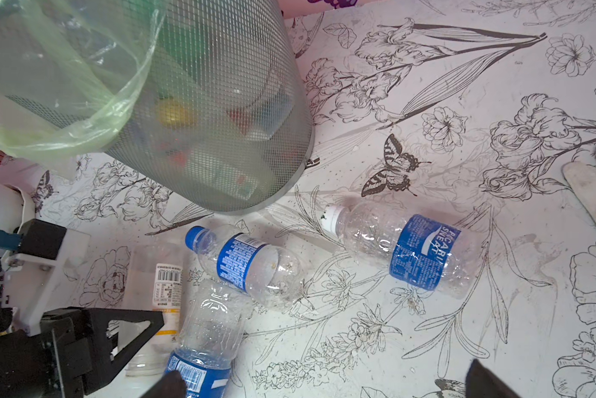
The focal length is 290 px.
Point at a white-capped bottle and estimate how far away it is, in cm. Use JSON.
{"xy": [211, 334], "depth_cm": 30.9}
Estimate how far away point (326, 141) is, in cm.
40.6
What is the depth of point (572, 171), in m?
0.31
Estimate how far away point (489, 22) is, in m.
0.41
